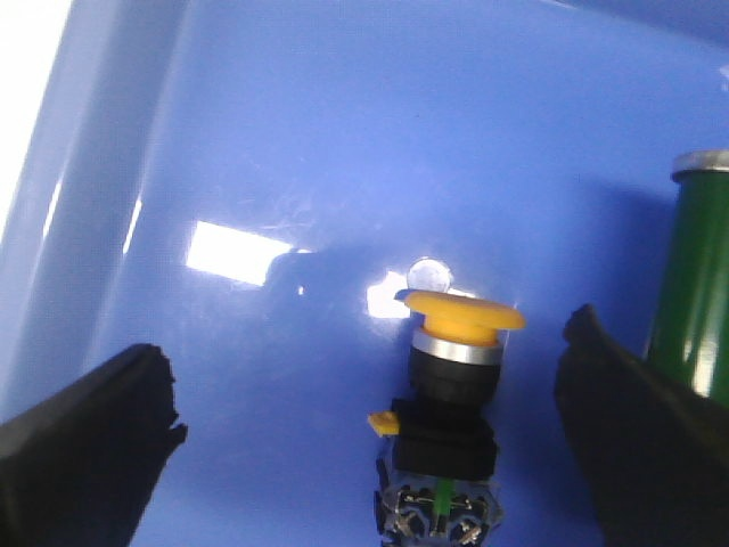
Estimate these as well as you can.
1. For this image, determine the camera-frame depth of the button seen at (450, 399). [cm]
17.0 centimetres.
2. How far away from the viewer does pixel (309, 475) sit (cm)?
19.5 centimetres.
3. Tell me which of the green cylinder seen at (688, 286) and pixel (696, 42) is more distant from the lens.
Pixel (696, 42).
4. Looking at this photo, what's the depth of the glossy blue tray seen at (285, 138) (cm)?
20.3 centimetres.
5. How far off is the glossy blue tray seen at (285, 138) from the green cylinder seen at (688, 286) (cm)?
13.6 centimetres.
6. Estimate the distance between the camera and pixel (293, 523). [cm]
19.3 centimetres.
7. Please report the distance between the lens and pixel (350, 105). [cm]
20.5 centimetres.
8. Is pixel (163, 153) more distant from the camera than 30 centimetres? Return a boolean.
False
